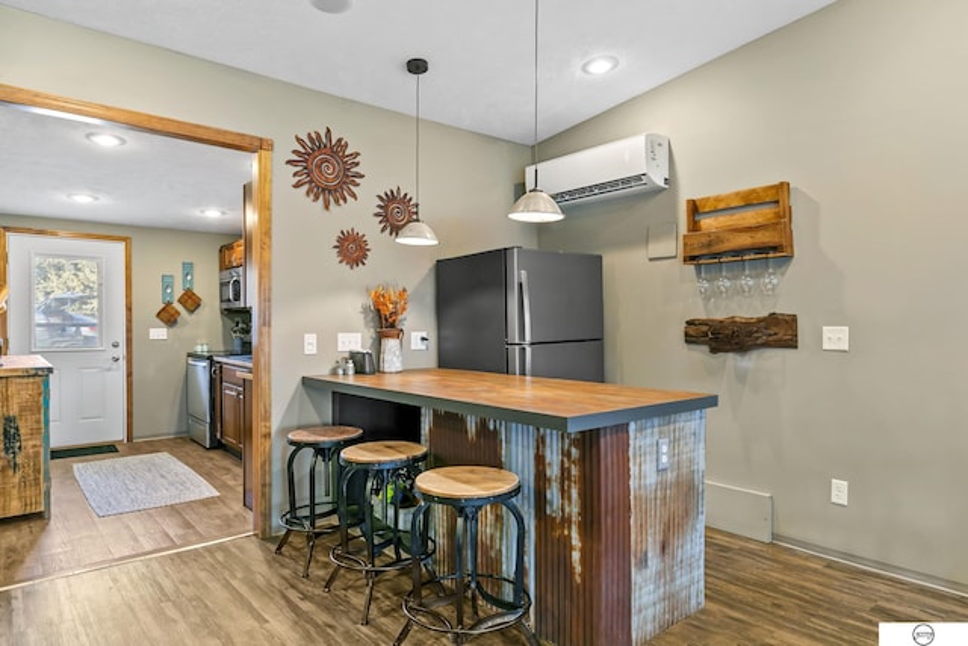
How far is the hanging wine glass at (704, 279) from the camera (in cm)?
338.0
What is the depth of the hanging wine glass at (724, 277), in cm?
327.1
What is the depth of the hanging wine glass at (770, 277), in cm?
305.7
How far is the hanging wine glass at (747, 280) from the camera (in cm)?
315.8
